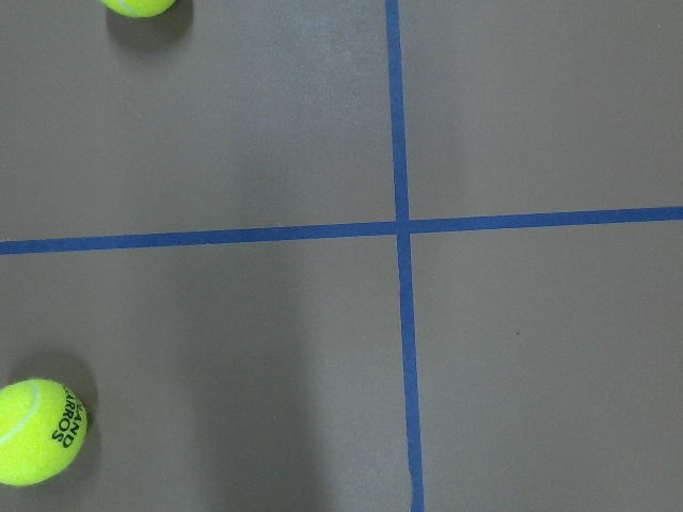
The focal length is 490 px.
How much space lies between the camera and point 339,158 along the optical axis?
37.7 cm

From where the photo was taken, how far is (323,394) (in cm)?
37.2

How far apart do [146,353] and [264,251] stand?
0.119 meters

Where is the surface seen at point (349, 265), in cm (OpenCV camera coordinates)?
(0.6, 0.8, 37.4)

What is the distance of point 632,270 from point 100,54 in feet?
1.442

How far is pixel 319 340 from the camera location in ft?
1.224

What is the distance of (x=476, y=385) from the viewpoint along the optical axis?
370 mm

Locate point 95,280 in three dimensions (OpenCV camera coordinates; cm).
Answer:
(-18.9, 2.0, 37.8)

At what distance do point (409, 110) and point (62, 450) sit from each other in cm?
34.3

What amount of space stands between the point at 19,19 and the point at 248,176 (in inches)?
8.68

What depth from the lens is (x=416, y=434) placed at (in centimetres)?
36.9

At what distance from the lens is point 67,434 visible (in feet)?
1.086

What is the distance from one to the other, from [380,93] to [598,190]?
0.592ft

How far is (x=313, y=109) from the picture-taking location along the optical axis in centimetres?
37.8

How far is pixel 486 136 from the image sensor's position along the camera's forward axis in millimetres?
374

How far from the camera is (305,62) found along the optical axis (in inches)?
14.93

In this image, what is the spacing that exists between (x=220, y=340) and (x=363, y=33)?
10.23 inches

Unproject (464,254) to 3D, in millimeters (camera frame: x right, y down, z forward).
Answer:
(93, 0, 372)
